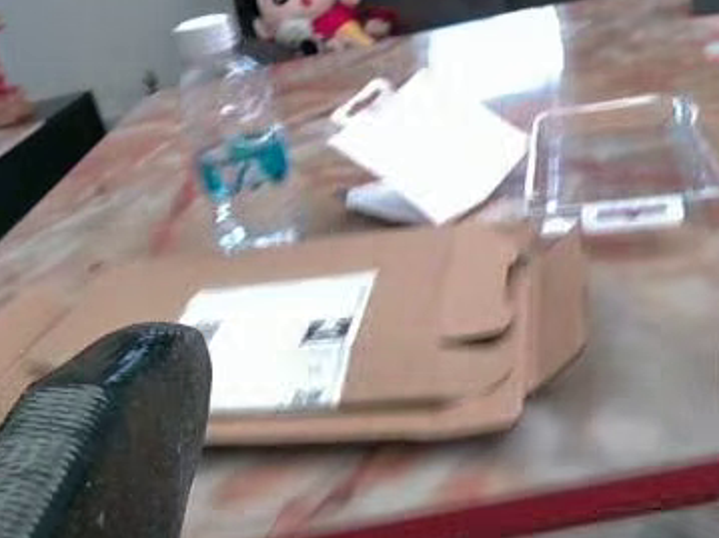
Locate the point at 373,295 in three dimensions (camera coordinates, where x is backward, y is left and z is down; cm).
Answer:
(-36.8, -0.7, 1.2)

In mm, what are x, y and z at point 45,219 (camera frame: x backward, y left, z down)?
(-646, 243, -39)

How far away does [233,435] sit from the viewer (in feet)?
0.99

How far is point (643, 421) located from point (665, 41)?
557 millimetres

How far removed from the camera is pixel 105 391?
0.248ft

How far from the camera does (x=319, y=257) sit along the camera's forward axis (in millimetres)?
421

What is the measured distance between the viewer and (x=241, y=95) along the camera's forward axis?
1.417 ft

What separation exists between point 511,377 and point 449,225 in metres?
0.17

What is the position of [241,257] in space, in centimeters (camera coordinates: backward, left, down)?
(-44.7, 6.4, -0.7)

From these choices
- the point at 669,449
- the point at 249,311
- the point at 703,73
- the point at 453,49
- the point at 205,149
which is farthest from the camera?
the point at 453,49

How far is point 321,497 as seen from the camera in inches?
10.74

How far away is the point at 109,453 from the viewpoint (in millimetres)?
69

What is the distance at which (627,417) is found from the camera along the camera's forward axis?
27.3 cm

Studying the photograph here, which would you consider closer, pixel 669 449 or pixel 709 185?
pixel 669 449

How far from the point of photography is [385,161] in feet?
1.54

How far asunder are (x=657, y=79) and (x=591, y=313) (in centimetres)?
35.4

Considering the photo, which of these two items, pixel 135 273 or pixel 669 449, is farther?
pixel 135 273

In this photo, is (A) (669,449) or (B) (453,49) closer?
(A) (669,449)

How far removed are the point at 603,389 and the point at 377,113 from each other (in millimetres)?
257

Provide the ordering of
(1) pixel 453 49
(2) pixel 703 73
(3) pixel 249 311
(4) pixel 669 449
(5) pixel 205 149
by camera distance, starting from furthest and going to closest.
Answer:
(1) pixel 453 49 > (2) pixel 703 73 > (5) pixel 205 149 > (3) pixel 249 311 > (4) pixel 669 449

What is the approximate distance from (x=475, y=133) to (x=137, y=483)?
44.0 cm

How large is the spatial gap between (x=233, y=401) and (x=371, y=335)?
62 millimetres

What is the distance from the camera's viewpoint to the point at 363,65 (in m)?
0.90
